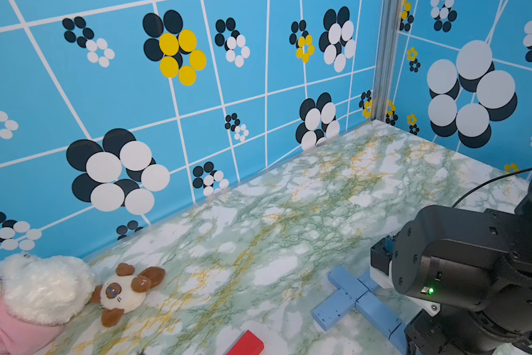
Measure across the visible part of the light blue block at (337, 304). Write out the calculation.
True size ≈ 6.2 cm
Edges: (317, 322), (349, 295)
Apparent size = √((349 - 317)² + (322 - 295)²) = 42 px
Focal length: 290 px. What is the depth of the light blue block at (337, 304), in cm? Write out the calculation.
Distance = focal length × true size / apparent size = 290 × 6.2 / 42 = 42.8 cm
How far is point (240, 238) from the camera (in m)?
0.556
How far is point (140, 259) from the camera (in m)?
0.532
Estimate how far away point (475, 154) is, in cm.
77.1
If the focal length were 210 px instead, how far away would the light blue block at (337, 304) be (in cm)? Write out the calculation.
Distance = focal length × true size / apparent size = 210 × 6.2 / 42 = 31.0 cm
